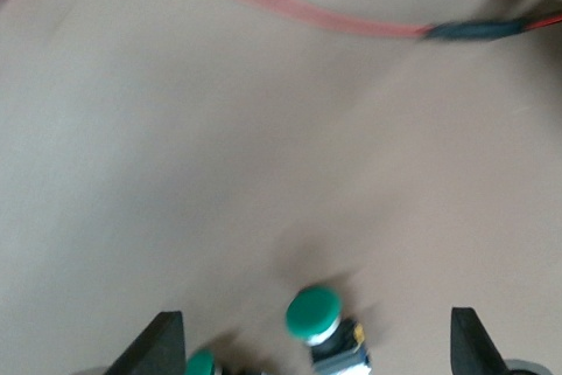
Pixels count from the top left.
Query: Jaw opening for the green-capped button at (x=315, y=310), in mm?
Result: 39 mm
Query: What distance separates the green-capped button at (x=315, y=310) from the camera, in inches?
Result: 11.8 in
